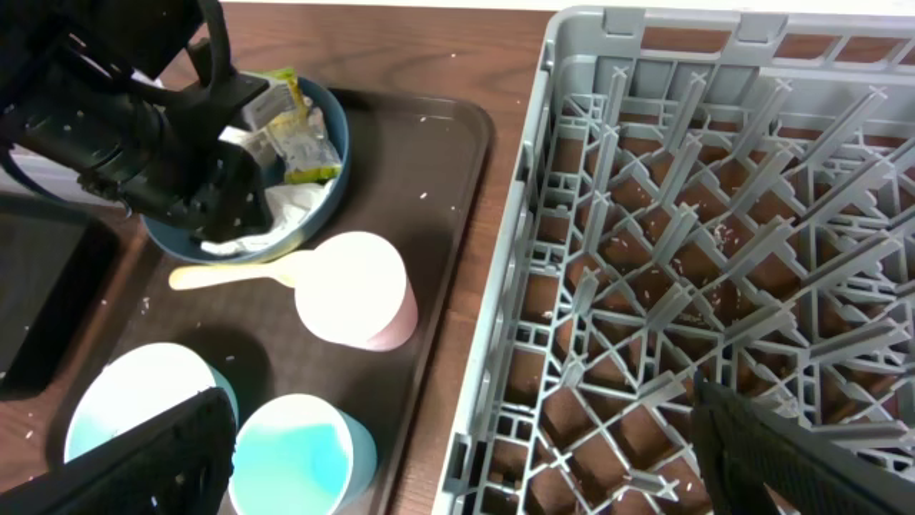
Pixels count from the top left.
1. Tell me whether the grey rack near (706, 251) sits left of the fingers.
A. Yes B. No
B
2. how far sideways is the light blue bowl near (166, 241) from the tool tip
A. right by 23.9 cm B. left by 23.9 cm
B
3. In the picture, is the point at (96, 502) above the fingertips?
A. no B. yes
A
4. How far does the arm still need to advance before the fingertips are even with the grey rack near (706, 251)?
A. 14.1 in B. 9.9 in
B
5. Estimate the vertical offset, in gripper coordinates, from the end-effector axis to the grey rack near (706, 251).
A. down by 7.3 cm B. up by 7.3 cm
A
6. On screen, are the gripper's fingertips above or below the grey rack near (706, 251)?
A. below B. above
A
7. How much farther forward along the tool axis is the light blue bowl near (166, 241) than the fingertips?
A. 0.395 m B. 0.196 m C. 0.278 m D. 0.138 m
C
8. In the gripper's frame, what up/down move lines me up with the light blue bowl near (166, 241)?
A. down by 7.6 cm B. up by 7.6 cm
A
